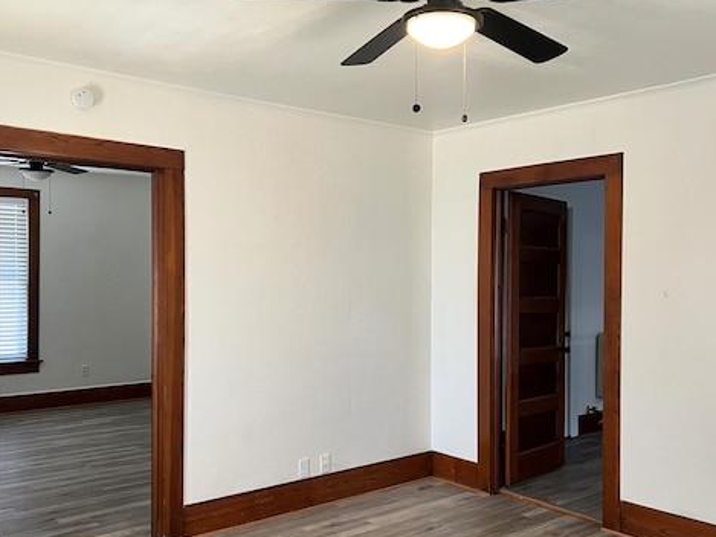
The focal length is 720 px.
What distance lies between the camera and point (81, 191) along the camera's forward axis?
8.26 m

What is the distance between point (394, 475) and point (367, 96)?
8.48 ft

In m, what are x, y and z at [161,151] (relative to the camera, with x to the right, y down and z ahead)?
(-1.07, -0.63, 3.96)

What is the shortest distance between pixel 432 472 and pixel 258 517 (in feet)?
4.93

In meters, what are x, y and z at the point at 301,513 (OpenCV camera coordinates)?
(-0.35, 1.52, 4.45)

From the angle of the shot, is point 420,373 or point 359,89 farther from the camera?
point 420,373

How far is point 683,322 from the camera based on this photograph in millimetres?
3854

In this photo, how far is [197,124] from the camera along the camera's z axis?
4.11 m

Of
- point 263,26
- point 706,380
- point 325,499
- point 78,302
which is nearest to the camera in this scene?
point 263,26

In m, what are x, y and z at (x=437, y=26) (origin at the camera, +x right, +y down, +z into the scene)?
(0.25, -0.76, 2.29)

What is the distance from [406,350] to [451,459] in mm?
852

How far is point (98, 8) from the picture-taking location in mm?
2861

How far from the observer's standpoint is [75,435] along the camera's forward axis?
21.8ft

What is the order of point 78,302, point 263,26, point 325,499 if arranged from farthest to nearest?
point 78,302, point 325,499, point 263,26

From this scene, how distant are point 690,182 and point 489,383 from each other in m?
1.85

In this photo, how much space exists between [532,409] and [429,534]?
1.46 metres

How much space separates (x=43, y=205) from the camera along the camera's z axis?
7962 millimetres

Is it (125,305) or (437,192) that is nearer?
(437,192)

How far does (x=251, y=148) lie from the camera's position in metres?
4.33

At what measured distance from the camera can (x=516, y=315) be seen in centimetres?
497

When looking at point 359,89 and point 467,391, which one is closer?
point 359,89

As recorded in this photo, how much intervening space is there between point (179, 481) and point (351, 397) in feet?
4.29

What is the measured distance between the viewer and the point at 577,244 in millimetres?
6701
